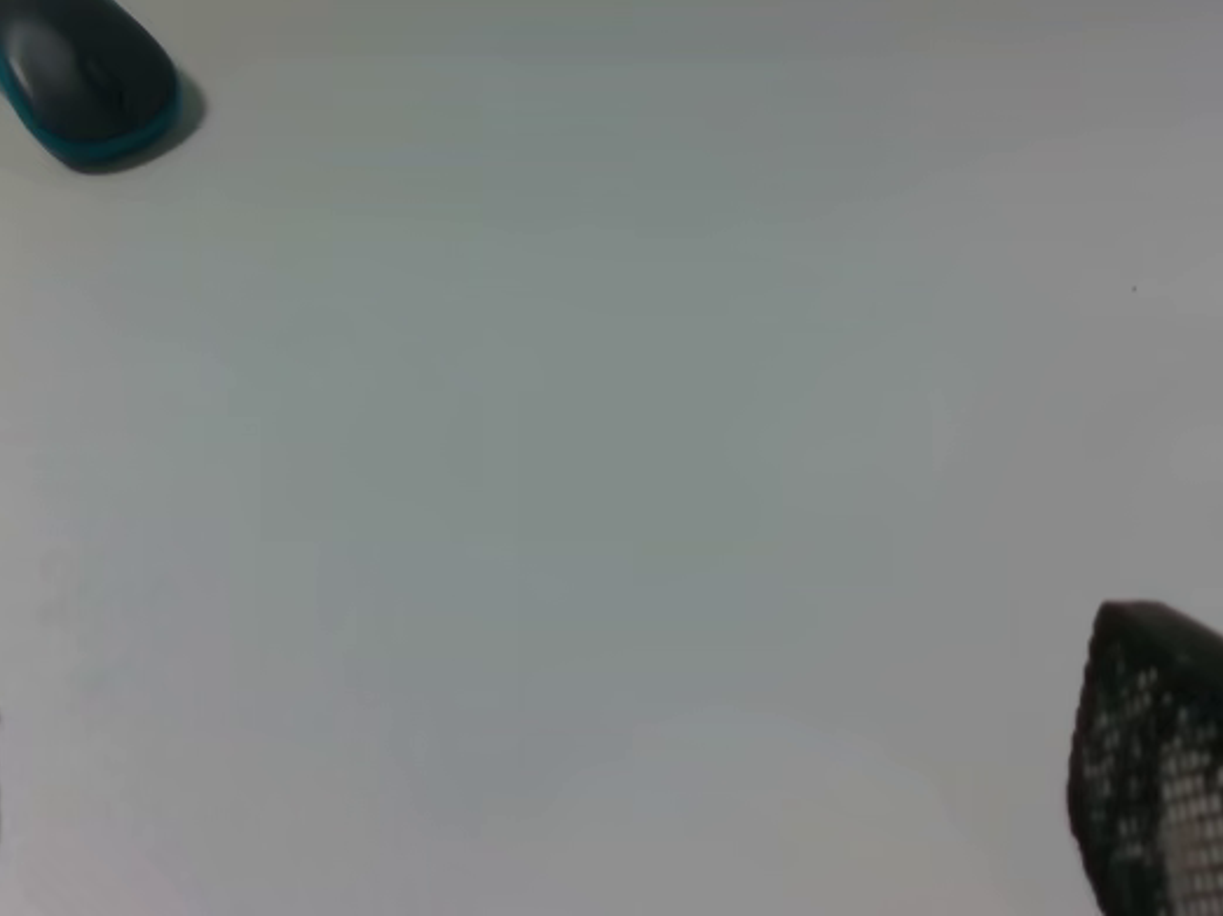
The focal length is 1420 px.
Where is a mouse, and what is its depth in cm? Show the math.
Pixel: (85, 73)
Endpoints: (15, 110), (130, 14)
Size in pixels = √((130 − 15)² + (110 − 14)²) = 150 px
True size ≈ 5.6 cm
Distance = focal length × true size / size in pixels = 1420 × 5.6 / 150 = 53.0 cm
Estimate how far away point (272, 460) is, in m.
0.449
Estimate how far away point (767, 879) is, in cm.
36.7
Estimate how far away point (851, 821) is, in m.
0.377
